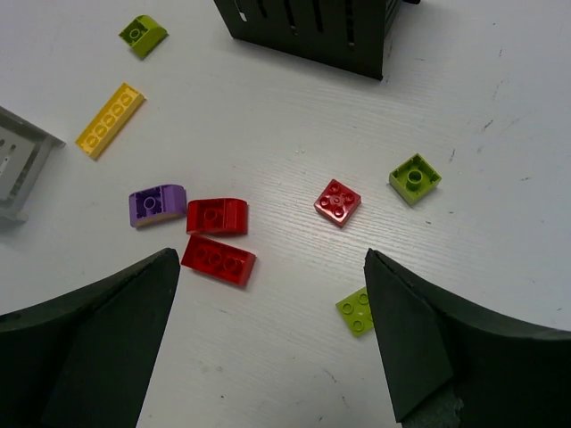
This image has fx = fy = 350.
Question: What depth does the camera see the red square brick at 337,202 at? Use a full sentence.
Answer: The depth at the red square brick at 337,202 is 322 mm.

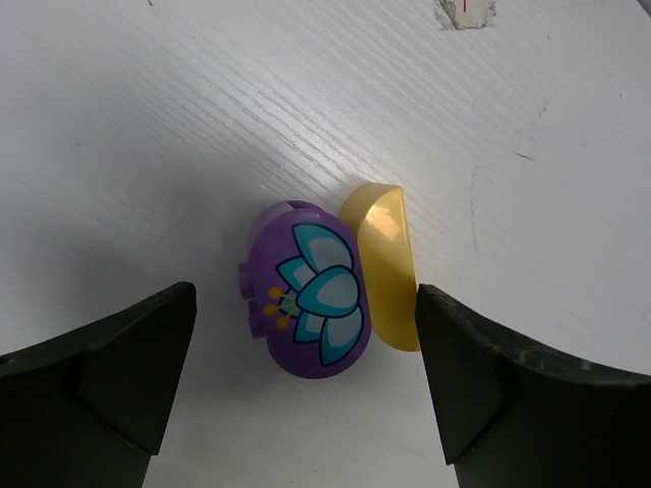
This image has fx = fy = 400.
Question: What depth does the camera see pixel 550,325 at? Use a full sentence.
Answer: The depth at pixel 550,325 is 199 mm.

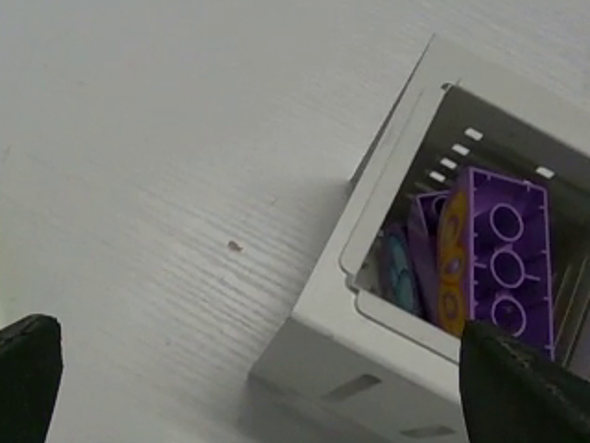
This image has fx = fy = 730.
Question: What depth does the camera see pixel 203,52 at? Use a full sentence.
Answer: The depth at pixel 203,52 is 369 mm.

